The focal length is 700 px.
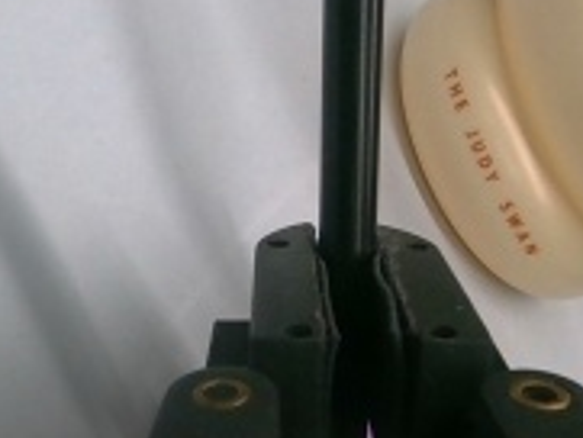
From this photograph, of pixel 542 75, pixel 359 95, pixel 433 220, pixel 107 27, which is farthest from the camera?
pixel 433 220

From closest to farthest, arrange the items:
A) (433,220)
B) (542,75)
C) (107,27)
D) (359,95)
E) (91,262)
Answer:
(359,95), (91,262), (107,27), (542,75), (433,220)

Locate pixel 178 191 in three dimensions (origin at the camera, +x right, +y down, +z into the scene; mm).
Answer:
(-20, -5, 123)

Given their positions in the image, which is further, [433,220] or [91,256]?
[433,220]

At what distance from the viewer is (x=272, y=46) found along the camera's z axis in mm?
163

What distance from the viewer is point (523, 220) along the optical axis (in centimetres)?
17.7

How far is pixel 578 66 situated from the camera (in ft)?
0.532

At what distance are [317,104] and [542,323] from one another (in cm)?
11.4

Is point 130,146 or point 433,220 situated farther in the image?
point 433,220

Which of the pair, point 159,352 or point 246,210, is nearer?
point 159,352

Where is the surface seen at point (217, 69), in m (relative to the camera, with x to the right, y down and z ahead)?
(-0.015, -0.030, 0.145)

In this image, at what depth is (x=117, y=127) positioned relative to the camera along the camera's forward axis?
11.8 centimetres

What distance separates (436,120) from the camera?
18.3 cm

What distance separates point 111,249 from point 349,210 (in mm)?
44

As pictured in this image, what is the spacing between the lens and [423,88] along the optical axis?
187 mm

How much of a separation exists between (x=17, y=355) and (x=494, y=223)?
0.127 m

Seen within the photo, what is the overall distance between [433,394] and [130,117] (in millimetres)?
76

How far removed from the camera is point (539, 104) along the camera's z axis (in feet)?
0.557

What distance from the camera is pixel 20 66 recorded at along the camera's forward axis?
0.353ft

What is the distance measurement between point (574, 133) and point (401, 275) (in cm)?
10.5

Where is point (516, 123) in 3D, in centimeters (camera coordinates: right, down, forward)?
(5.5, -2.3, 17.3)

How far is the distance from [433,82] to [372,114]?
111mm

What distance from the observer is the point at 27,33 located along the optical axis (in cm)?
11.1
